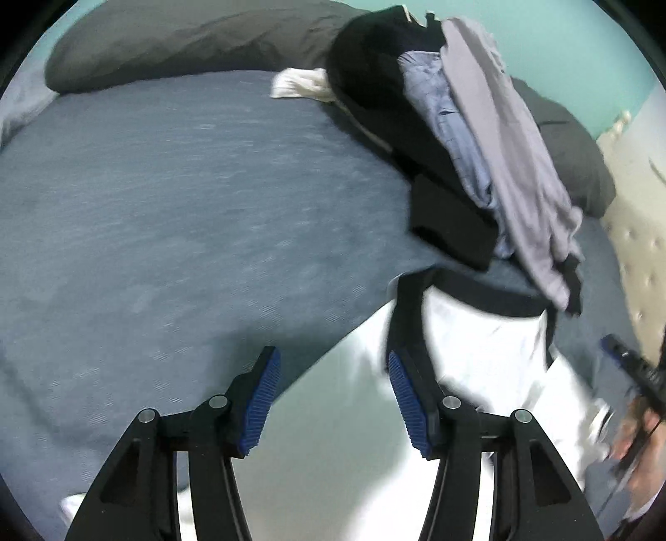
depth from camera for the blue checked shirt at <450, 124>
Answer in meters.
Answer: 0.226 m
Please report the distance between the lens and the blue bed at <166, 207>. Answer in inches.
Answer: 7.2 in
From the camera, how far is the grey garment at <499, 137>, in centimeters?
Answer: 22.0 cm
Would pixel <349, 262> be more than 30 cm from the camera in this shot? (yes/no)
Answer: No
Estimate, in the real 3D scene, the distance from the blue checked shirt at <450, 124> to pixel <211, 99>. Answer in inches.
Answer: 12.8 in
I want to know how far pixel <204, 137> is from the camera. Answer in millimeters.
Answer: 234 mm
